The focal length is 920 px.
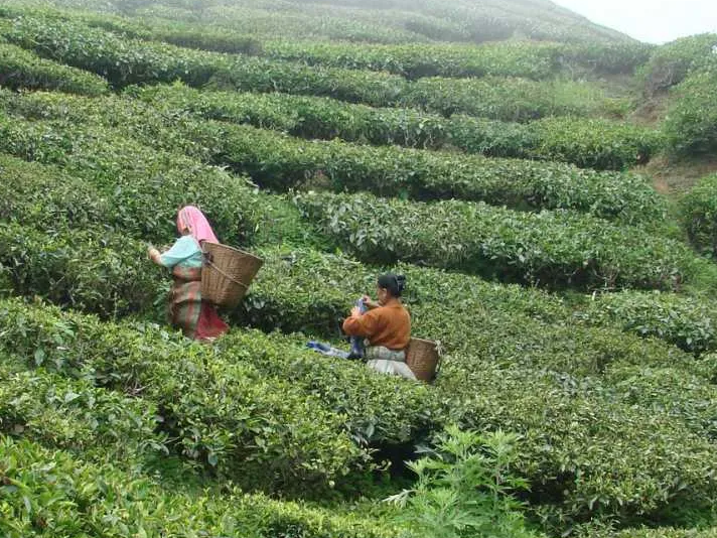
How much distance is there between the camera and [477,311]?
12.5 meters

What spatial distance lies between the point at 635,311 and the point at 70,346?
28.6 feet

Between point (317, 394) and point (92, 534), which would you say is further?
point (317, 394)

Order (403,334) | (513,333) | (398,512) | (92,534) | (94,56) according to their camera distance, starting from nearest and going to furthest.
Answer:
(92,534) → (398,512) → (403,334) → (513,333) → (94,56)

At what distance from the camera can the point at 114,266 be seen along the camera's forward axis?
9767 mm

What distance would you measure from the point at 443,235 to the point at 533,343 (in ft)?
9.79

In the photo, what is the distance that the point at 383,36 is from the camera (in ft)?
101

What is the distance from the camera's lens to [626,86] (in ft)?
90.8

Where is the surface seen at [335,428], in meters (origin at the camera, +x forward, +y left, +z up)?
(8.37, 0.21, -1.46)

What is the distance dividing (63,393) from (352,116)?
1258 cm

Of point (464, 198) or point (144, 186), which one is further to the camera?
point (464, 198)

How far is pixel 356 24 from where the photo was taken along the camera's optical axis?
3228cm

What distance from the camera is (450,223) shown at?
1489cm

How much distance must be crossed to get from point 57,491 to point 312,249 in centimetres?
907

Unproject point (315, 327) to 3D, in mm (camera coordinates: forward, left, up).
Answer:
(11225, 529, -723)

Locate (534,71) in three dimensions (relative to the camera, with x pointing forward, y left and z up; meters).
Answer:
(25.94, -4.77, 5.41)

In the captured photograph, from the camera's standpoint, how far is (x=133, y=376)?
7782 millimetres

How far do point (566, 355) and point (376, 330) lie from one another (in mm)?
2988

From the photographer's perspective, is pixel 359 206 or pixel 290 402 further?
pixel 359 206

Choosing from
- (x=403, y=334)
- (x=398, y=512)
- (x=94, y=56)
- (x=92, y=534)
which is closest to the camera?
(x=92, y=534)

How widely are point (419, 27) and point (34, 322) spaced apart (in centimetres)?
3082

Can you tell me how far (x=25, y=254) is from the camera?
369 inches

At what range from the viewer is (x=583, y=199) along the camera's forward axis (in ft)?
57.0
